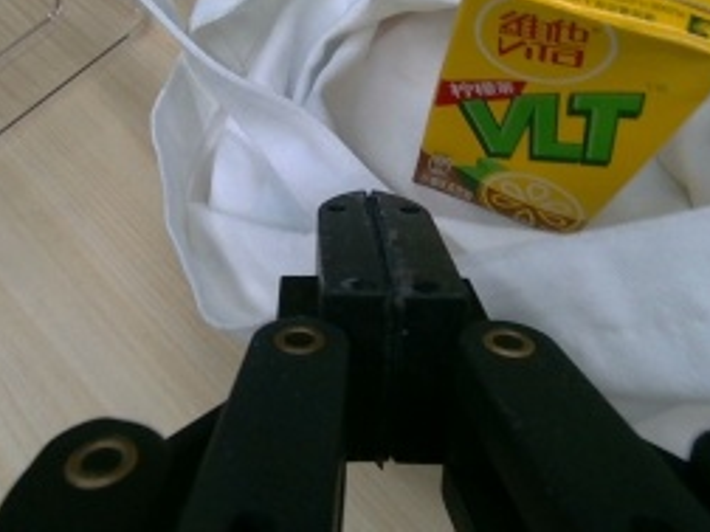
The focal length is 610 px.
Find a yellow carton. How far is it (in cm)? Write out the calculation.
Location: (598, 29)
Endpoints: (455, 32), (702, 100)
Span in the image = √((702 - 455)² + (100 - 32)²) = 256 px
True span ≈ 6.1 cm
Depth = focal length × true span / span in the image = 610 × 6.1 / 256 = 14.5 cm
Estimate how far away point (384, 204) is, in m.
0.110
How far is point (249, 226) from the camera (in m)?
0.191
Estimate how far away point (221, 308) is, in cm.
17.9
